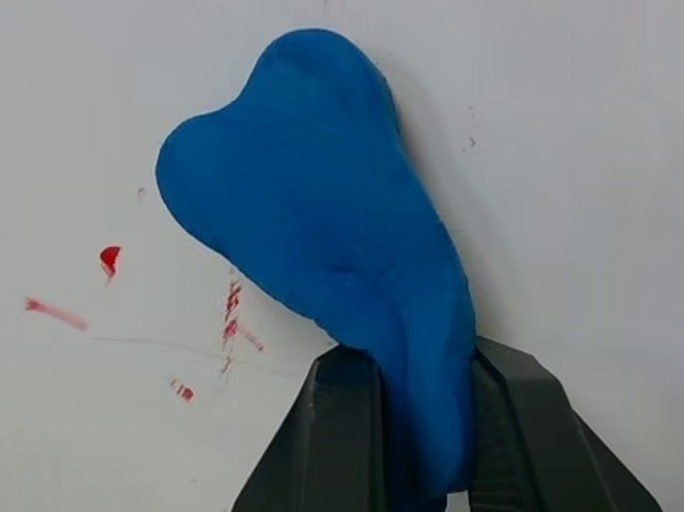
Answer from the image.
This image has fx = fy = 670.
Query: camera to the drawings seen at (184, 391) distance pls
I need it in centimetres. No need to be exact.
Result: 13 centimetres
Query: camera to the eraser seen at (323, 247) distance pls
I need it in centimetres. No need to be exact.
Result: 9 centimetres
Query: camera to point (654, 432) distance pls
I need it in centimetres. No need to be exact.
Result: 11 centimetres
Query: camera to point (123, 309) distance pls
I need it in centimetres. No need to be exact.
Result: 13 centimetres
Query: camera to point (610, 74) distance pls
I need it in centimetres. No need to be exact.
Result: 10 centimetres
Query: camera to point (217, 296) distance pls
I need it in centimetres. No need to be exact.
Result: 13 centimetres
